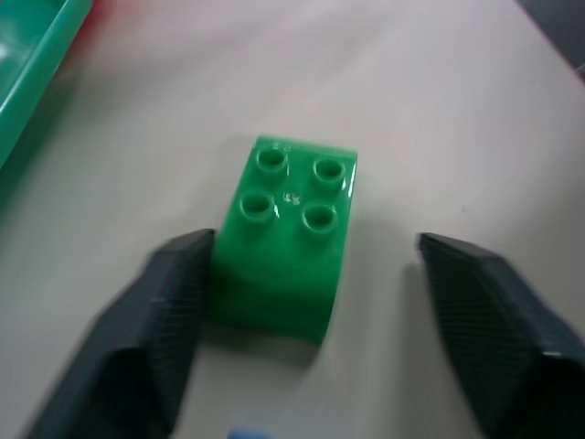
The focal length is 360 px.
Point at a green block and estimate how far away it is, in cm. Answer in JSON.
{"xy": [288, 229], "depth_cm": 8.9}
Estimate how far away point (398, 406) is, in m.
0.084
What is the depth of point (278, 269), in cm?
8.4
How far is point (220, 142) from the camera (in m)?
0.131
